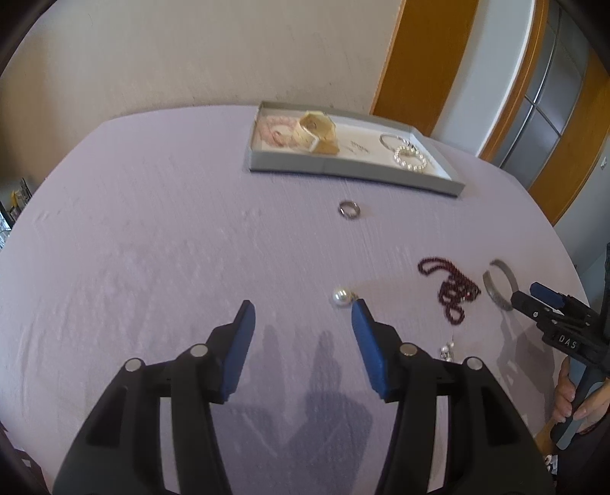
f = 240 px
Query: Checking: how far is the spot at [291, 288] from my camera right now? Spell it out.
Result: one hundred sixty-six millimetres
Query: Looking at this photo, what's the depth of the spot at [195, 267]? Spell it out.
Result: one hundred sixty-two millimetres
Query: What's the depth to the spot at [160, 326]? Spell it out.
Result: one hundred thirty millimetres
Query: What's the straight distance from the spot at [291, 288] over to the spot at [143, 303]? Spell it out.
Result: one hundred eleven millimetres
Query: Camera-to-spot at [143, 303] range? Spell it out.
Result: one hundred thirty-six millimetres
